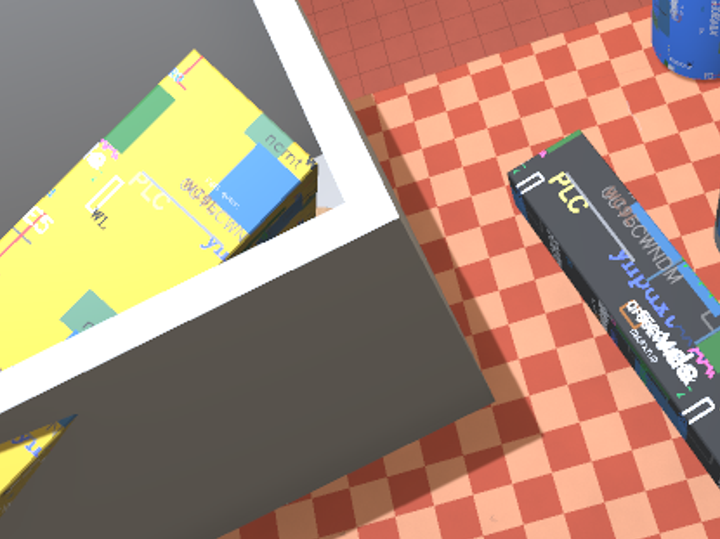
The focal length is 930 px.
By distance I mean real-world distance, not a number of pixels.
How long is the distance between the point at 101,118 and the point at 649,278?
0.285 metres

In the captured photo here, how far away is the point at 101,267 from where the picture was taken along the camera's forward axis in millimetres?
325

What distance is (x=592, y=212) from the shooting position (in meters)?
0.470

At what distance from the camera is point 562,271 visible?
0.504 meters

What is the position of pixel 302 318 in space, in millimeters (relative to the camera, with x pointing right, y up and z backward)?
(-20, -17, -325)

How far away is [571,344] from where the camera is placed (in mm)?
487

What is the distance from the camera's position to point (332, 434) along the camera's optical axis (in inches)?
17.05

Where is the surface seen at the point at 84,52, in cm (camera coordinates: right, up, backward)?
(-12.7, 10.0, -44.0)

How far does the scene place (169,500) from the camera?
0.424 m

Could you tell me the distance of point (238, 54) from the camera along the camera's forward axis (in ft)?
1.560

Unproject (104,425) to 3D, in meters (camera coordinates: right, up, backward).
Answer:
(-0.089, -0.055, -0.338)

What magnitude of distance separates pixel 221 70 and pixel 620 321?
23.7 centimetres

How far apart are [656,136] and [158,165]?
0.309m

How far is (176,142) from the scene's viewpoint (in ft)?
1.080

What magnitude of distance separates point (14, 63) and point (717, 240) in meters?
0.355

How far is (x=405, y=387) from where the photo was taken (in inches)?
16.48
